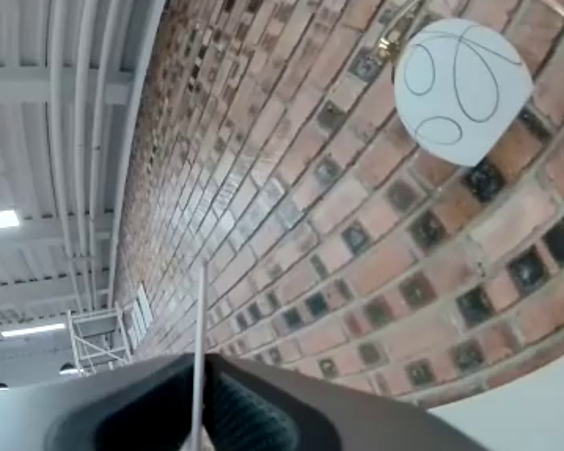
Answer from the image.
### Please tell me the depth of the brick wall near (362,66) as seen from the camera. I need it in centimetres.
Relative to the camera, the brick wall near (362,66) sits at a depth of 36.2 centimetres.

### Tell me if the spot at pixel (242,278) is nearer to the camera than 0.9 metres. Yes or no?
Yes.

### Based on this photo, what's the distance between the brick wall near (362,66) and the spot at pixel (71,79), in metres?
The actual distance between the brick wall near (362,66) and the spot at pixel (71,79) is close to 1.639 metres.

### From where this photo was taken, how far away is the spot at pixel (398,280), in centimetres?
The estimated depth of the spot at pixel (398,280) from the camera is 36.7 centimetres.

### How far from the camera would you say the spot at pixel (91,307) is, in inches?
The estimated depth of the spot at pixel (91,307) from the camera is 124.0 inches.

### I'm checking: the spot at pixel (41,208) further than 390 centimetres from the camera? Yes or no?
No.

